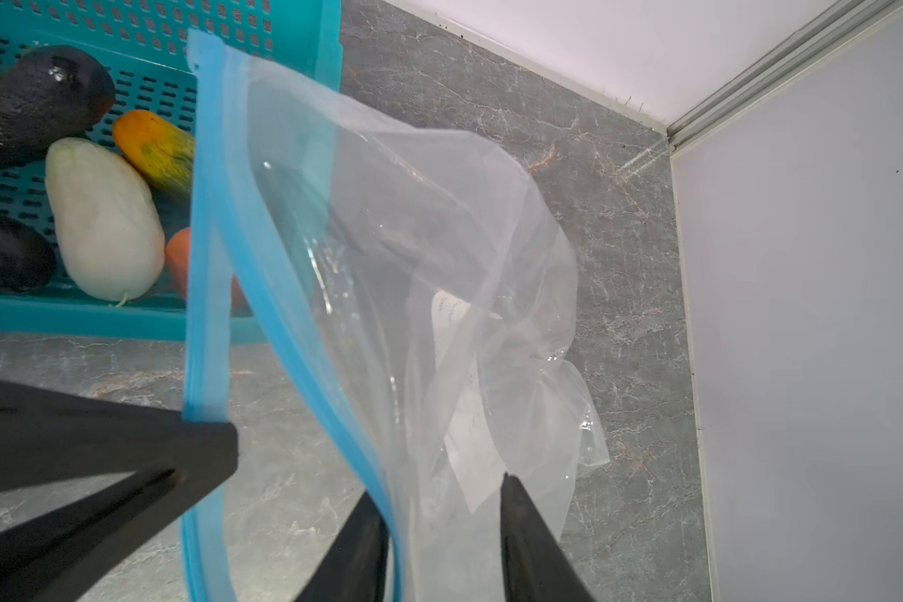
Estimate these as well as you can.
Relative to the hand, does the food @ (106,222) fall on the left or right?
Left
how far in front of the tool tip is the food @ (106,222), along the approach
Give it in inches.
Around 5.3 inches
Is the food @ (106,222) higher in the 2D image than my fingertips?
Yes
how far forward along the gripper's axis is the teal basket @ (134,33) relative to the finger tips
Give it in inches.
Around 10.8 inches
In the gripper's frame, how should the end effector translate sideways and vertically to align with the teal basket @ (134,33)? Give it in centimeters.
Left 24.2 centimeters, up 13.9 centimeters
